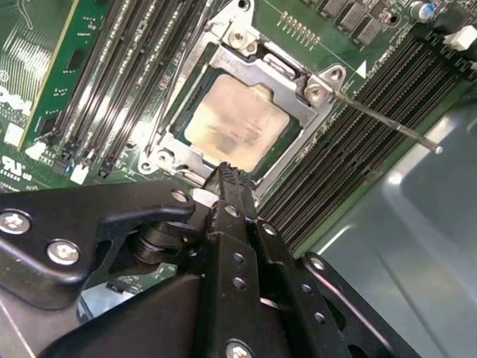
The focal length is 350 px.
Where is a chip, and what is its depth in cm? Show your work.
Pixel: (235, 126)
Edge pixels: (210, 162), (261, 87)
Size in the image = √((261 - 210)² + (162 - 87)²) = 91 px
Real size ≈ 4.6 cm
Distance = focal length · real size / size in the image = 350 · 4.6 / 91 = 17.7 cm
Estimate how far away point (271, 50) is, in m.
0.159
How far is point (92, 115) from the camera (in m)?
0.177
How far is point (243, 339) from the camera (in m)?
0.066
